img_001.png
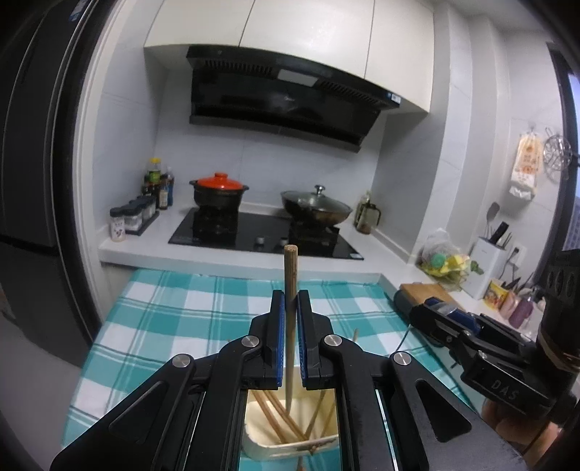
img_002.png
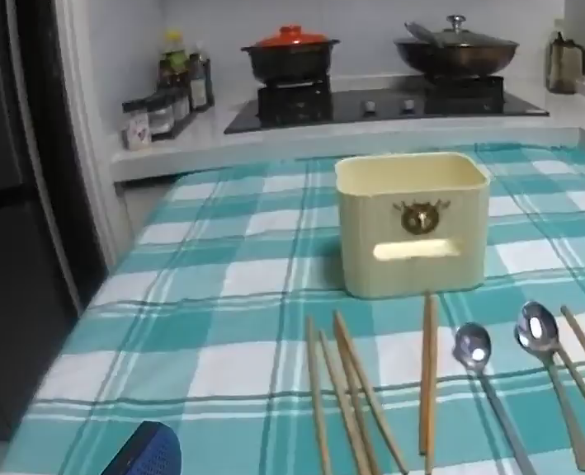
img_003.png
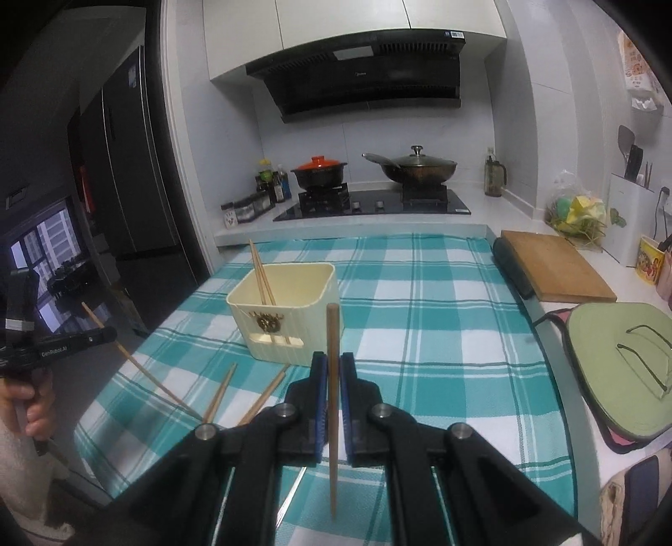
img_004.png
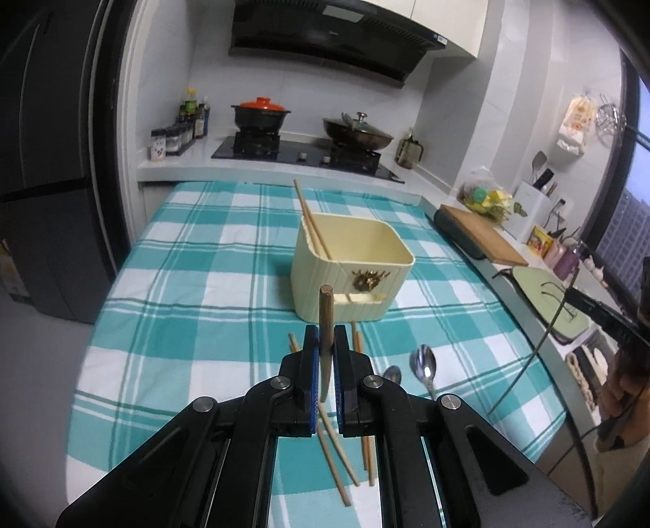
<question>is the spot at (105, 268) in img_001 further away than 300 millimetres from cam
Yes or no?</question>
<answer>Yes</answer>
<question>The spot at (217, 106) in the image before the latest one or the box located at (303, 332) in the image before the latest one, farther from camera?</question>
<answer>The spot at (217, 106) in the image before the latest one</answer>
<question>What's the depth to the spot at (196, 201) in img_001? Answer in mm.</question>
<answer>843 millimetres</answer>
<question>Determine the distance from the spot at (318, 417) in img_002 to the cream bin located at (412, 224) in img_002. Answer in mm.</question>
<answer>223 millimetres</answer>
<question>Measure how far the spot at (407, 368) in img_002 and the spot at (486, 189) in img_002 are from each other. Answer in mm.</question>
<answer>206 millimetres</answer>
